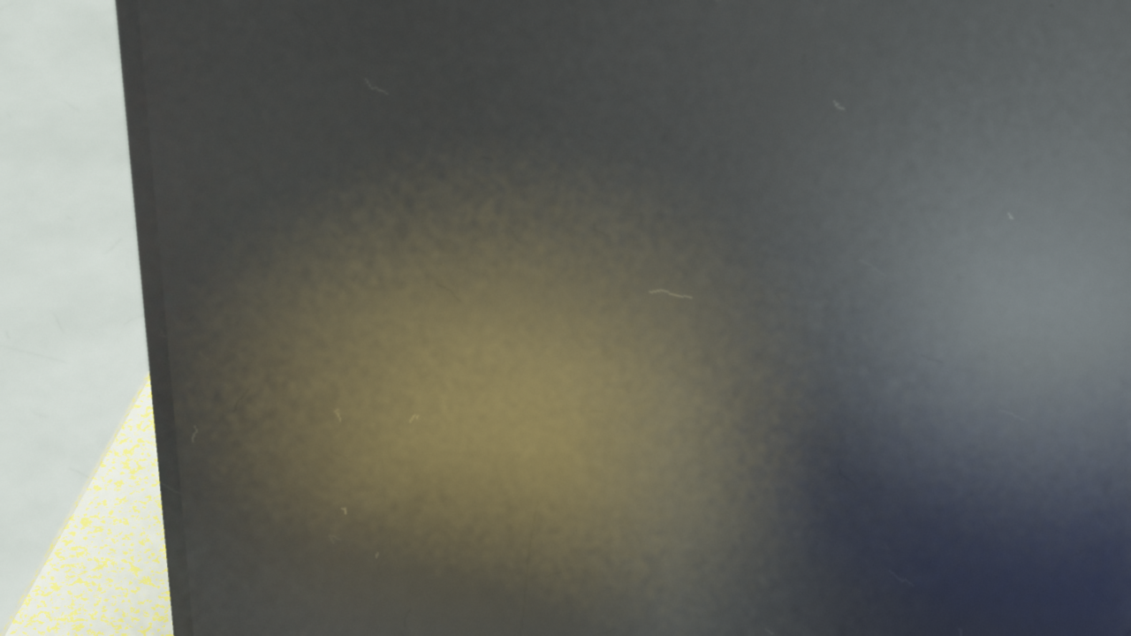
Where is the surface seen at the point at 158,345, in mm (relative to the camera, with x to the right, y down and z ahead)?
(-51, 3, 543)

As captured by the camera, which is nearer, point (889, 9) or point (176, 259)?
point (889, 9)

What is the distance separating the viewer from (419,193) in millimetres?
505

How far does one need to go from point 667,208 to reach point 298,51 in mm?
47

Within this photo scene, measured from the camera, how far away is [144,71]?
51.1 centimetres

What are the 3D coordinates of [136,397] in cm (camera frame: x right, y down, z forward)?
(-8.7, 1.6, 88.8)

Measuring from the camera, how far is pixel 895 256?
482mm

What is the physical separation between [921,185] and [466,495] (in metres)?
0.08

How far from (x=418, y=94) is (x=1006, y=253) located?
0.231ft

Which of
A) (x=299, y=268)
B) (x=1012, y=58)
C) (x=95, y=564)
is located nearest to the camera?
(x=1012, y=58)

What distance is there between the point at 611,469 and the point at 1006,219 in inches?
2.72

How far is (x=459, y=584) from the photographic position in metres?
0.54

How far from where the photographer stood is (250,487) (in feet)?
1.79

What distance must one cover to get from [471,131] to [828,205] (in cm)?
4.3

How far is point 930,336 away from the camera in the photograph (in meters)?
0.49

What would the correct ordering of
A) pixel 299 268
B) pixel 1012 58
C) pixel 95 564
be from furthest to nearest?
pixel 95 564 > pixel 299 268 > pixel 1012 58

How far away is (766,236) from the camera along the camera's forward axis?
19.21 inches

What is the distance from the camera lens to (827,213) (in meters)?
0.48

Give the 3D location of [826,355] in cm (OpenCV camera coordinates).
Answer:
(3.0, 0.4, 49.5)

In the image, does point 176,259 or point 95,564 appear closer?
point 176,259

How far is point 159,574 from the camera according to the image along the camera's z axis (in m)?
0.84

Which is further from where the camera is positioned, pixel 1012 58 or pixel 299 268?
pixel 299 268

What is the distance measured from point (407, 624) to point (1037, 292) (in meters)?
0.11
